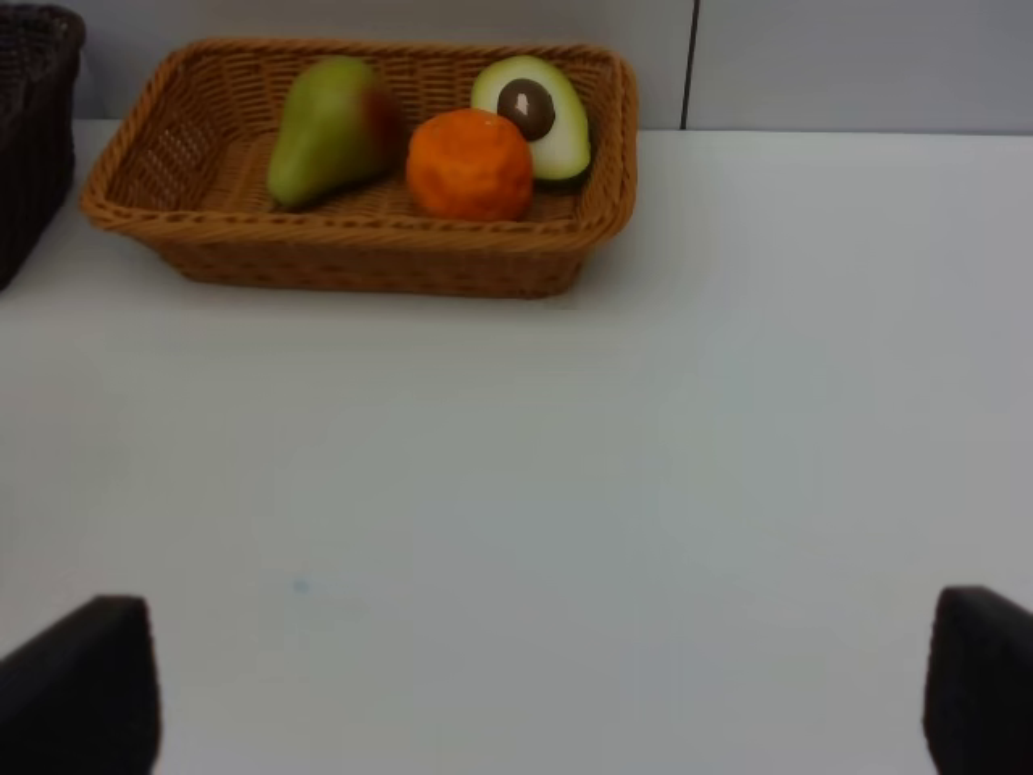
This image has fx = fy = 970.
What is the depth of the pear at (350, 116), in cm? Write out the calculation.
True size: about 7.6 cm
Edge pixels: (275, 148), (393, 99)
Size in pixels = sqrt((393 - 275)^2 + (148 - 99)^2) = 128 px
Depth = focal length * true size / size in pixels = 970 * 7.6 / 128 = 57.6 cm
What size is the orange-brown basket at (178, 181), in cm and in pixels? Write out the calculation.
True size: about 29.4 cm
Edge pixels: (98, 162), (635, 173)
Size in pixels = sqrt((635 - 98)^2 + (173 - 162)^2) = 537 px
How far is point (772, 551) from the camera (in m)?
0.441
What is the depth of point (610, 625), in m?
0.418
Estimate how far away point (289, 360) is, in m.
0.534
